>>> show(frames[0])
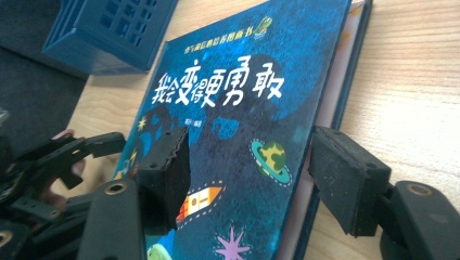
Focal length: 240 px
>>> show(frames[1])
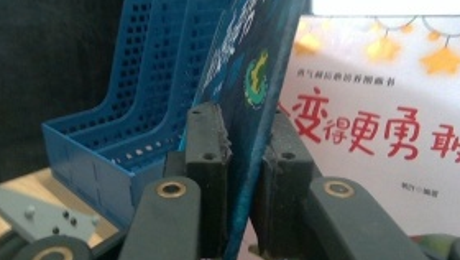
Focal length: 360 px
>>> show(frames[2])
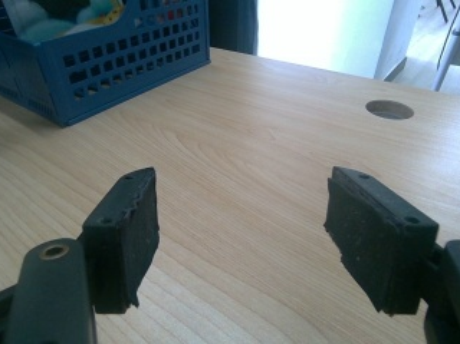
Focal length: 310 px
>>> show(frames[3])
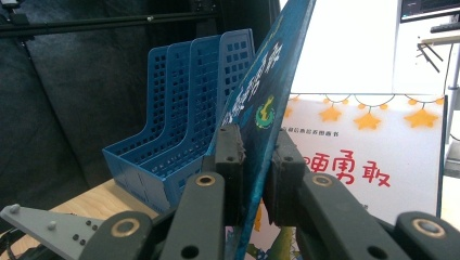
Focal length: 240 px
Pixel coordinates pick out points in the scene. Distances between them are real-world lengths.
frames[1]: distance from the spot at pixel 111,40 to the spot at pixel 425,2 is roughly 50 inches
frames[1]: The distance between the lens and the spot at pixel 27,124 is 48 inches.
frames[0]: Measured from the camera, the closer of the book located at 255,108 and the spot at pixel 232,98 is the book located at 255,108.
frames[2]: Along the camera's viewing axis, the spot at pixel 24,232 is 8 inches out.
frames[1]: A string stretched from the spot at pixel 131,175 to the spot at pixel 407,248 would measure 13 inches.
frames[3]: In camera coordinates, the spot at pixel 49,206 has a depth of 42 inches.
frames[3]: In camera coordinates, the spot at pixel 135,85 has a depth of 51 inches.
